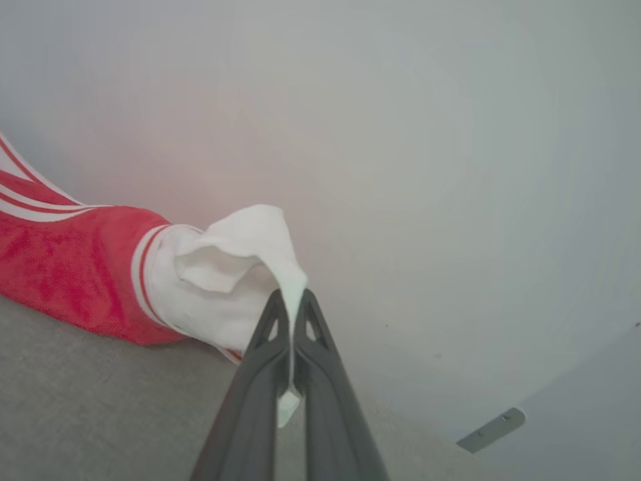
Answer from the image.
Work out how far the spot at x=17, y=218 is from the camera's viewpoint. Approximately 18.2 centimeters
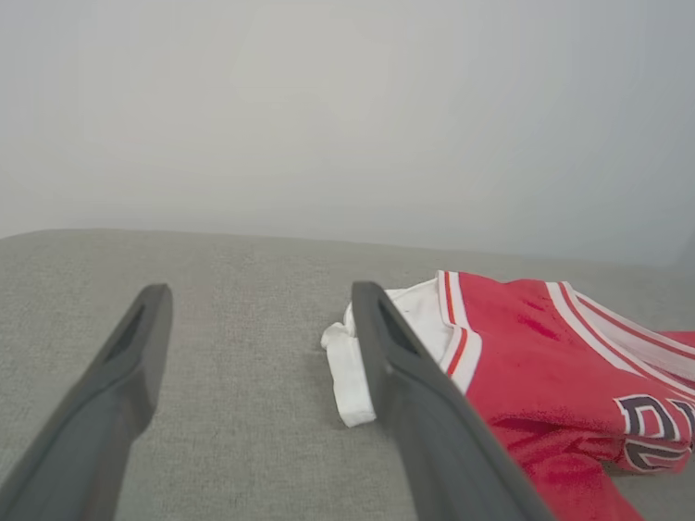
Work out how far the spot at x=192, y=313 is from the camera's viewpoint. Approximately 34.9 centimeters
